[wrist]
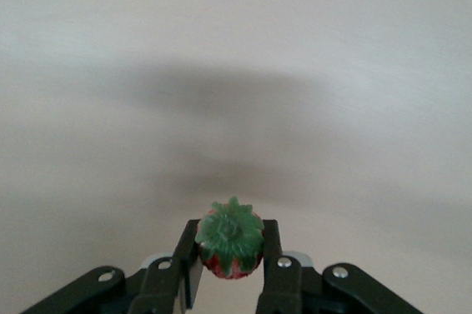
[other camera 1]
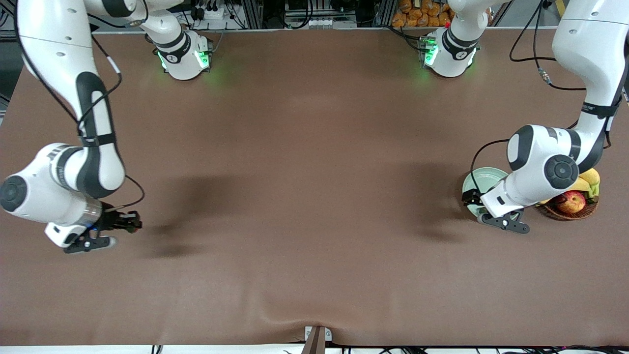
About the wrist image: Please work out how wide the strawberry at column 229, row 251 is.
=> Probably around 2.9 centimetres.
